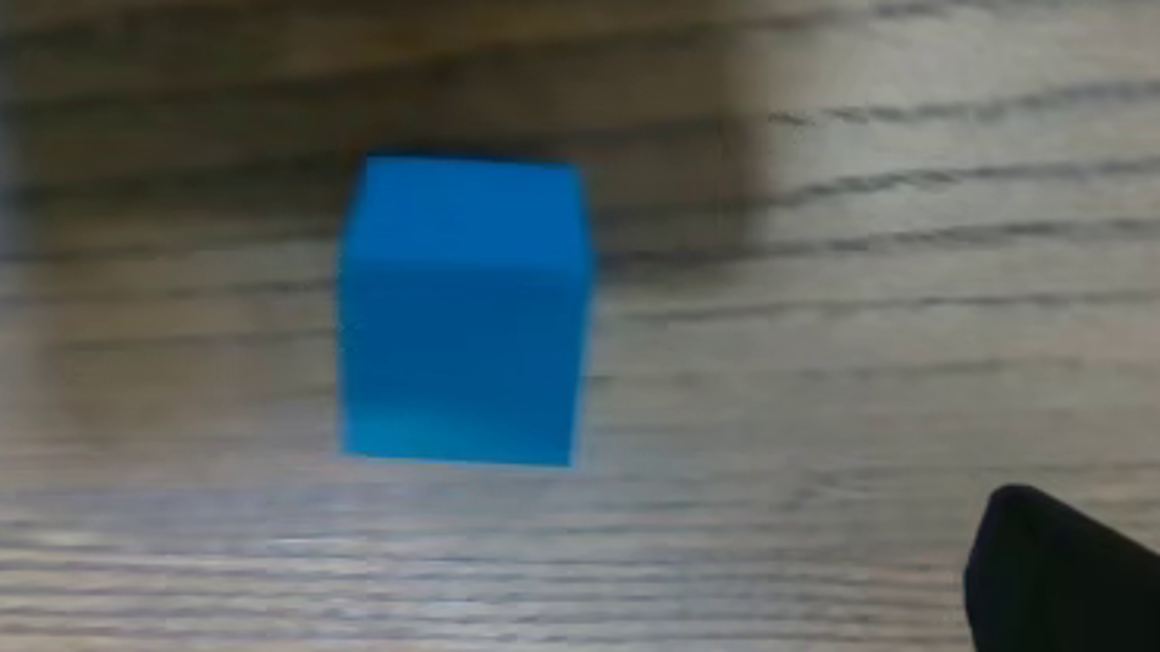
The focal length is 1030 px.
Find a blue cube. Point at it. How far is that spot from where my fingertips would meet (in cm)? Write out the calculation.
Where the fingertips would meet: pixel (472, 528), depth ~ 9.8 cm
Blue cube: pixel (465, 315), depth ~ 10.6 cm
Ahead = object depth - fingertip depth = 10.6 - 9.8 = 0.8 cm
Right of the fingertips ~ -0.1 cm
Down from the fingertips ~ -2.0 cm
Distance = sqrt(ahead**2 + right**2 + down**2) = sqrt(0.8**2 + (-0.1)**2 + (-2.0)**2) = 2.2 cm
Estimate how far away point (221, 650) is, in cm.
17.1
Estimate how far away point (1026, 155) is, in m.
0.129
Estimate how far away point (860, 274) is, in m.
0.137
